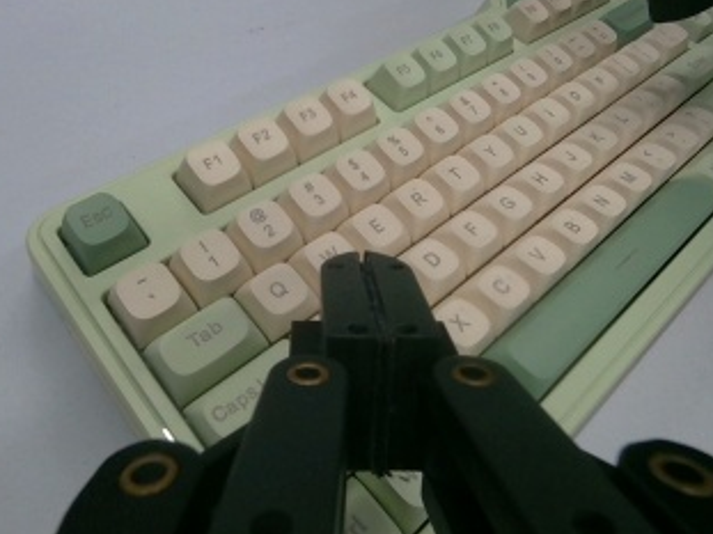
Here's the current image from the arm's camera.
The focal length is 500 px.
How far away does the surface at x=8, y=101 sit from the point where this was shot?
0.206 meters.
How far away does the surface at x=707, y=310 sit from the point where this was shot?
0.193 meters.
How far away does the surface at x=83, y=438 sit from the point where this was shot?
0.133 meters.
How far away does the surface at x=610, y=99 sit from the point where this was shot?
0.217 meters.
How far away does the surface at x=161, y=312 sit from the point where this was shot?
0.122 meters.
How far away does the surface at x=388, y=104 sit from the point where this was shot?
0.192 meters.
